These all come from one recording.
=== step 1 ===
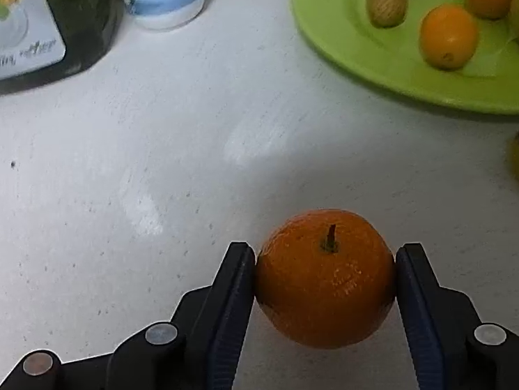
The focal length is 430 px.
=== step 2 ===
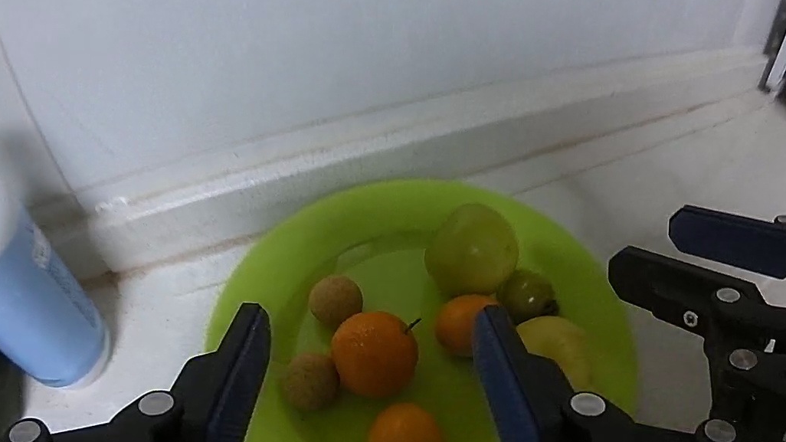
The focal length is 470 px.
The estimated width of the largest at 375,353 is 0.039 m.
